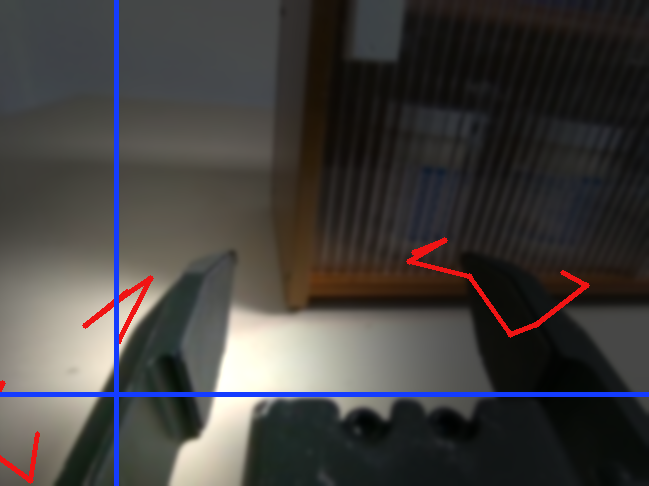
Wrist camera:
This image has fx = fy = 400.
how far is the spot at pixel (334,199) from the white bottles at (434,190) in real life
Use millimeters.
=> 50 mm.
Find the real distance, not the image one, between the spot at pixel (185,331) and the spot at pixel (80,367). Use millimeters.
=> 124 mm.
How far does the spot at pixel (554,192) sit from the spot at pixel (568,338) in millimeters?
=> 162 mm.
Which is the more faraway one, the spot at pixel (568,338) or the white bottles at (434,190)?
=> The white bottles at (434,190).
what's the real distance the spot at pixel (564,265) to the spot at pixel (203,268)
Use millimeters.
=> 217 mm.
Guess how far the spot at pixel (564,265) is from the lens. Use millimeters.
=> 229 mm.
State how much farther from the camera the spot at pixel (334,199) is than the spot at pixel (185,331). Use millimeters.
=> 123 mm.
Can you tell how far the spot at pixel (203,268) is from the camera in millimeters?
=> 89 mm.
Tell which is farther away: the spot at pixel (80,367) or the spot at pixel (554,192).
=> The spot at pixel (554,192).
